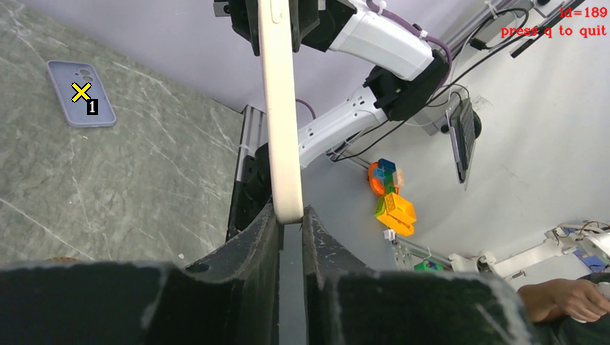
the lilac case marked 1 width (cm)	8.9
